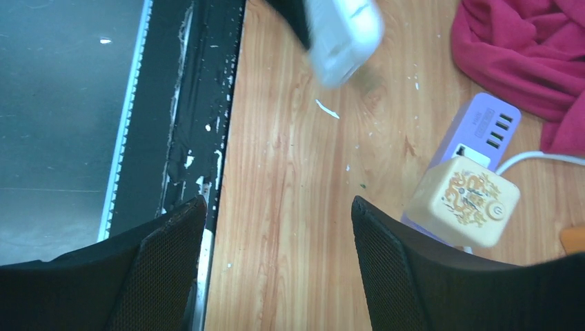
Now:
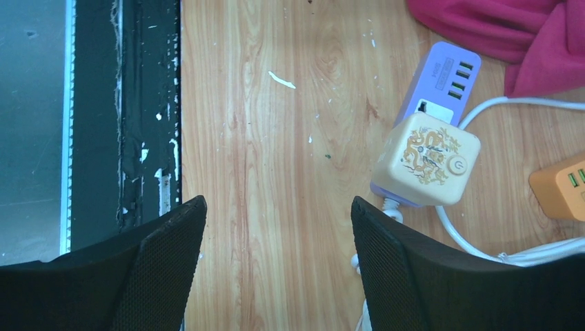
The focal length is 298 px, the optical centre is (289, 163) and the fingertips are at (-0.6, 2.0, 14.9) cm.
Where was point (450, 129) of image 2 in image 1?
[491, 175]
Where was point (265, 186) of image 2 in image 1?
[299, 206]
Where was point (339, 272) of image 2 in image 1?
[362, 300]
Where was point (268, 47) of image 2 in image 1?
[317, 77]
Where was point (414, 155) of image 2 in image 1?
[455, 195]
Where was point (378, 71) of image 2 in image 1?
[419, 112]
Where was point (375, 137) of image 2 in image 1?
[410, 174]
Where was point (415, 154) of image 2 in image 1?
[456, 194]
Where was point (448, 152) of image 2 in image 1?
[488, 197]
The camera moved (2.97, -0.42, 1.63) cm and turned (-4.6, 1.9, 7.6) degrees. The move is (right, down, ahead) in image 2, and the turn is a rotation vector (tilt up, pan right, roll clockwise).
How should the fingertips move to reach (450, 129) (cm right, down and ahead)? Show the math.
Same point in image 1: (491, 175)
Lens distortion: small
Corrected for the turn = (491, 175) rotated by (4.6, -1.9, -7.6) degrees = (476, 125)
Parallax in x = 476 − 450 = 26 px
Pixels from centre = 476 − 289 = 187 px
Depth = (focal length × move right − pixels from centre × move ahead) / parallax = (298 × 2.97 − 187 × 1.63) / 26 = (885.06 − 304.81) / 26 = 580.25 / 26 = 22.3 cm
Right of the camera = (x − centre x) × depth / focal length = (450 − 289) × 22.3 / 298 = 12.0 cm
Down from the camera = (y − centre y) × depth / focal length = (129 − 163) × 22.3 / 298 = -2.5 cm
From the fingertips = (right, down, depth) − fingertips = (12.0, -2.5, 22.3) − (-0.6, 2.0, 14.9) = (12.6, -4.5, 7.4) cm
Between the fingers? no
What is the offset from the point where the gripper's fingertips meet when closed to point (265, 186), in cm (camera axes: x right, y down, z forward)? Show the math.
Same point in image 1: (299, 206)
Lens distortion: small
Corrected for the turn = (299, 206) rotated by (4.6, -1.9, -7.6) degrees = (293, 181)
Parallax in x = 293 − 265 = 28 px
Pixels from centre = 293 − 289 = 4 px
Depth = (focal length × move right − pixels from centre × move ahead) / parallax = (298 × 2.97 − 4 × 1.63) / 28 = (885.06 − 6.52) / 28 = 878.54 / 28 = 31.4 cm
Right of the camera = (x − centre x) × depth / focal length = (265 − 289) × 31.4 / 298 = -2.5 cm
Down from the camera = (y − centre y) × depth / focal length = (186 − 163) × 31.4 / 298 = 2.4 cm
From the fingertips = (right, down, depth) − fingertips = (-2.5, 2.4, 31.4) − (-0.6, 2.0, 14.9) = (-1.9, 0.4, 16.5) cm
Between the fingers? no
